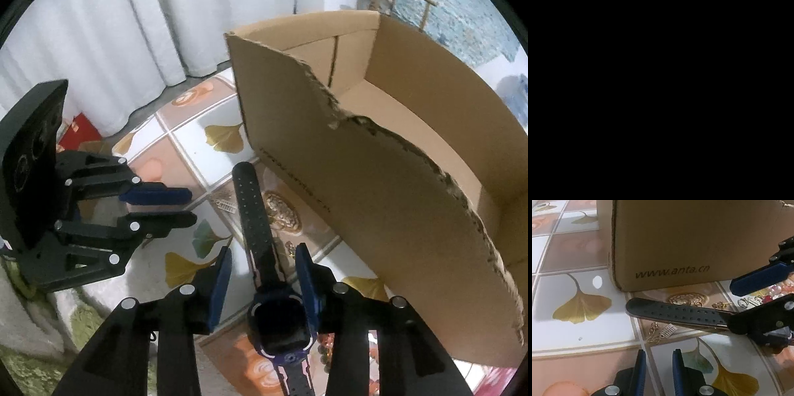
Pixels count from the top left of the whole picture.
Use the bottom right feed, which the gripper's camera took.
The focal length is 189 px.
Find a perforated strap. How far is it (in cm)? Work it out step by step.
Position in the image: (677, 311)
Endpoints: (625, 307), (727, 322)
Apparent span = √((727 − 625)² + (322 − 307)²) = 103 px
Physical span ≈ 9.1 cm
Depth = focal length × physical span ÷ apparent span = 189 × 9.1 ÷ 103 = 16.7 cm
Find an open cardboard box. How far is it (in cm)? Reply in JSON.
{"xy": [688, 231], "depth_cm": 14.0}
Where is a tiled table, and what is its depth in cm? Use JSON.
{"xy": [565, 261], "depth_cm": 19.4}
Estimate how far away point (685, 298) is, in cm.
18.1
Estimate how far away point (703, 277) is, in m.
0.193
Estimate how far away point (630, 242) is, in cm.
13.3
